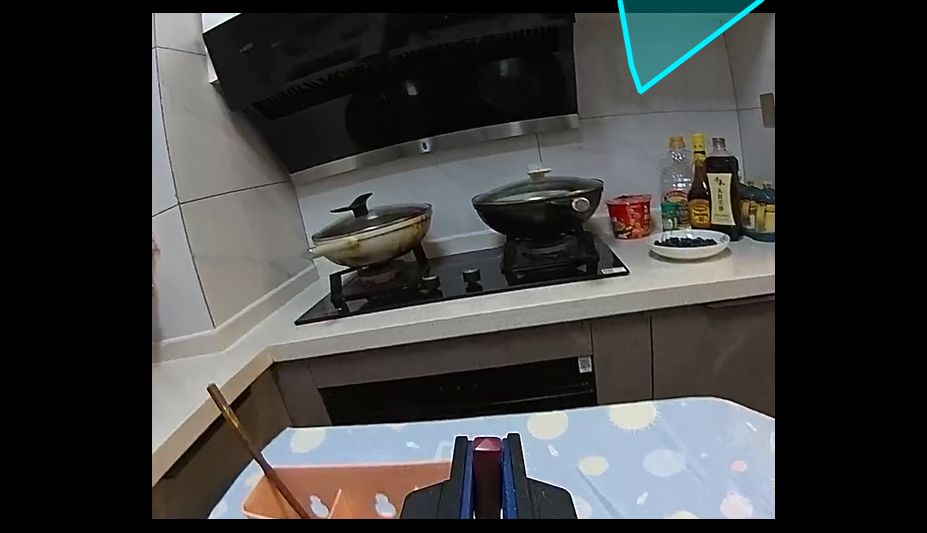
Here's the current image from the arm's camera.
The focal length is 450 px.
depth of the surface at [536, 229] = 104.9 cm
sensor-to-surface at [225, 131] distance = 107.3 cm
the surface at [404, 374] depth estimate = 89.9 cm
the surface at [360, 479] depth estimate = 30.8 cm
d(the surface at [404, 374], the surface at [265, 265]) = 57.9 cm
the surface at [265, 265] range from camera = 119.9 cm
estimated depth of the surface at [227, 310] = 99.5 cm
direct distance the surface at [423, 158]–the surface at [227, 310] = 71.8 cm
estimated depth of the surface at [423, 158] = 136.8 cm
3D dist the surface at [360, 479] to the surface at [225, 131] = 108.8 cm
